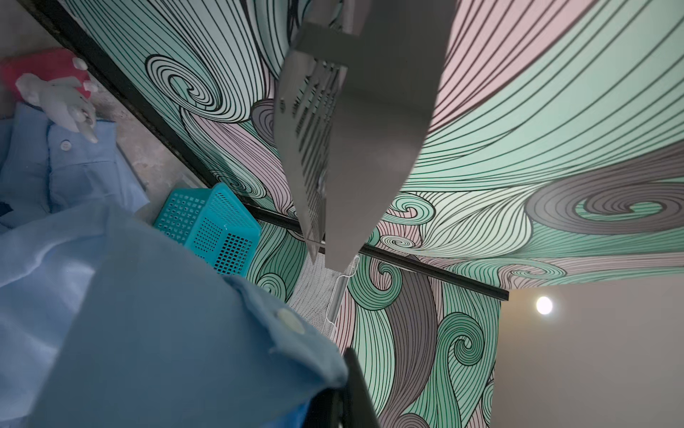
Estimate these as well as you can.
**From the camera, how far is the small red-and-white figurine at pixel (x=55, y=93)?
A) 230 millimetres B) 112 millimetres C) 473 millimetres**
A

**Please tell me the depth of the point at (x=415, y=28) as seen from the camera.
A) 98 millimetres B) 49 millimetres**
A

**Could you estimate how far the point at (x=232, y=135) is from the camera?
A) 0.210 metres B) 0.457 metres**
B

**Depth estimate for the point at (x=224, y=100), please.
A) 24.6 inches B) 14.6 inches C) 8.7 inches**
B

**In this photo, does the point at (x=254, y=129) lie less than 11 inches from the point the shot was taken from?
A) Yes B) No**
B

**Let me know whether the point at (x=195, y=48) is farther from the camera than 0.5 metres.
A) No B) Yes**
A

